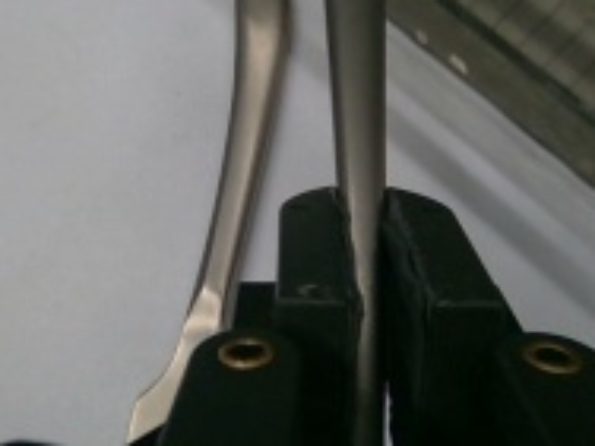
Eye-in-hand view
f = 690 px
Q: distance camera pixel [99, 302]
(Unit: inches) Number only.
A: 7.9
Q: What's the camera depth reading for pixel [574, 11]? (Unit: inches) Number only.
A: 6.0
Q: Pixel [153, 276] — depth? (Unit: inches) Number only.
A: 8.0
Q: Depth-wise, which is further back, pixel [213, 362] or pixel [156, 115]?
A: pixel [156, 115]
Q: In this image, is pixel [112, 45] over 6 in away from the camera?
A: Yes
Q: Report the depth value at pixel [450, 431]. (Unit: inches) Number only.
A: 3.0
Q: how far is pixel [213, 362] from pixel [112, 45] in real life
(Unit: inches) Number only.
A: 7.1
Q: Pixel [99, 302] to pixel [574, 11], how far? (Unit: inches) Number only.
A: 5.8
